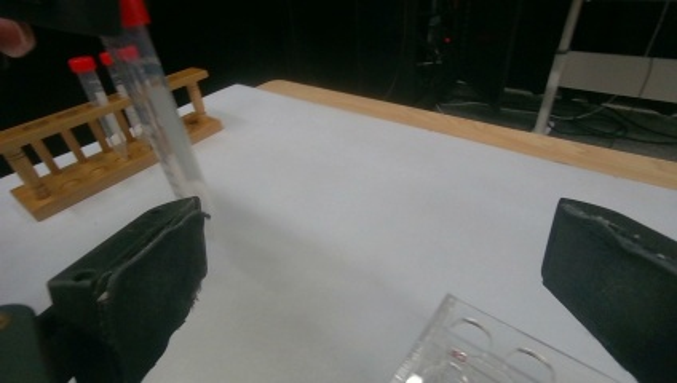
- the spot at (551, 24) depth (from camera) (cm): 171.5
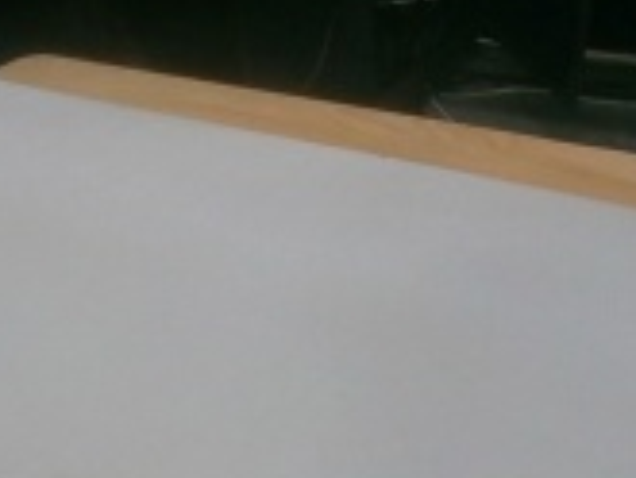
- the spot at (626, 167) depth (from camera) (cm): 49.4
